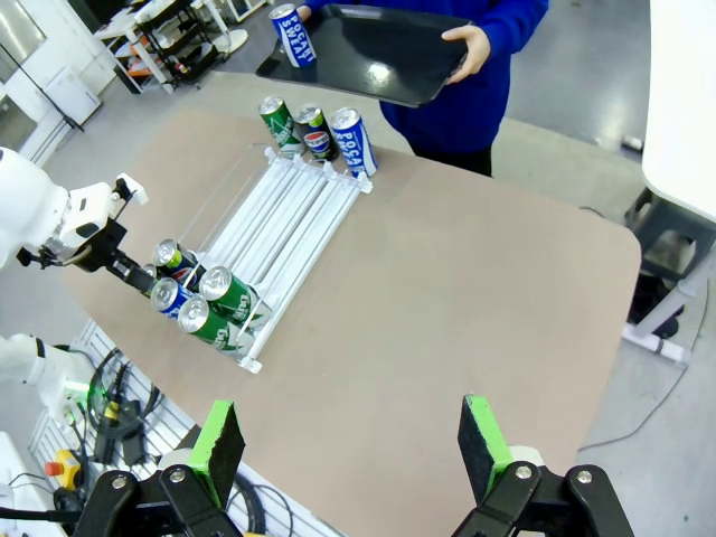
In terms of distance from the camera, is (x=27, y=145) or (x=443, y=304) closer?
(x=443, y=304)

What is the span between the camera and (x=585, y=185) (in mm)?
1468

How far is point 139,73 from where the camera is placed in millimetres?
2649

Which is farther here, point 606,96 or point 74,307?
point 74,307

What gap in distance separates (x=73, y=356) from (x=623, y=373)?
161.2cm

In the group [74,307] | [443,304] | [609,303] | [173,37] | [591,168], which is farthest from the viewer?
[173,37]

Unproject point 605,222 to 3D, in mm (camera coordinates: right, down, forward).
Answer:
(373, -87, 516)

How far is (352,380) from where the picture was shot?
59.8 centimetres

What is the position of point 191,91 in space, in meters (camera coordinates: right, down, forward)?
(-1.111, -1.320, 2.479)

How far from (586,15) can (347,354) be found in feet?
8.416

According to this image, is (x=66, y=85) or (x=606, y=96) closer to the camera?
(x=606, y=96)

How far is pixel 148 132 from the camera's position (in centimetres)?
242.6

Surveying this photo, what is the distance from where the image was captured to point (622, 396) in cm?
113.0

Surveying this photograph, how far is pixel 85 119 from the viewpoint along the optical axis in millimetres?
3033

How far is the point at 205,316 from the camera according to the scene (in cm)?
51.4

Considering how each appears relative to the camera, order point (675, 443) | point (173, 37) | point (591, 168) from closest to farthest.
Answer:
1. point (675, 443)
2. point (591, 168)
3. point (173, 37)

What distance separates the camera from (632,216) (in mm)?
1259

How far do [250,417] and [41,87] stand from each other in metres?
3.854

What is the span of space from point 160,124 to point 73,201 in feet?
7.771

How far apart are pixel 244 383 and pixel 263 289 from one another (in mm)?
171

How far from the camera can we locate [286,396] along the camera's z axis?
643 millimetres

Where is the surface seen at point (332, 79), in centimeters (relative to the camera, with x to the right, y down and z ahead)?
(-3.0, -31.0, 57.8)

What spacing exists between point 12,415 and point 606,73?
4055 mm
